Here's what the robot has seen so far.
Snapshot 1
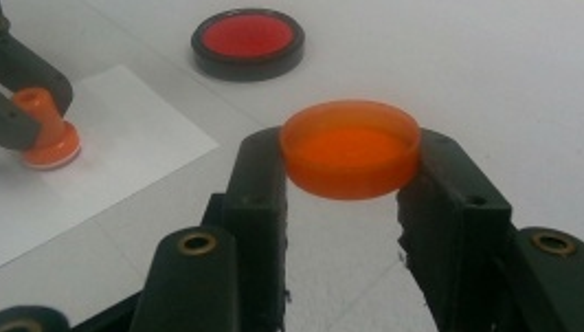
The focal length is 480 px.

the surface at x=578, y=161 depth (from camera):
221 mm.
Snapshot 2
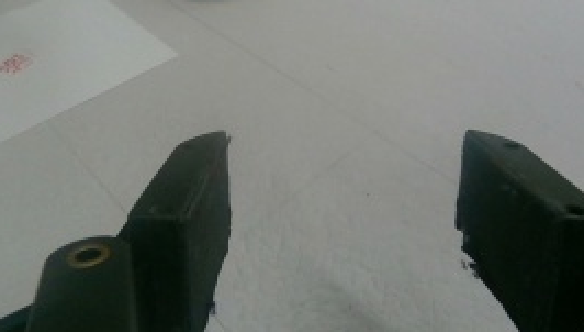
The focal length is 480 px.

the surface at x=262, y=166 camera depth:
181 mm.
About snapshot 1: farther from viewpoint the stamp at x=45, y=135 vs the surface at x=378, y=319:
The stamp at x=45, y=135.
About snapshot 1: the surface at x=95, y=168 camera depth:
225 mm.
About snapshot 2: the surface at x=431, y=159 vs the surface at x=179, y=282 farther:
The surface at x=431, y=159.
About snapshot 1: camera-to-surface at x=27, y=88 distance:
218 mm.
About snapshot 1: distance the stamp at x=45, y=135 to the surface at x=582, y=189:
239 mm.
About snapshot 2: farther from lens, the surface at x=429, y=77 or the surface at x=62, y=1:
The surface at x=62, y=1.
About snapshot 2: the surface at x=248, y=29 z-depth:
243 mm.
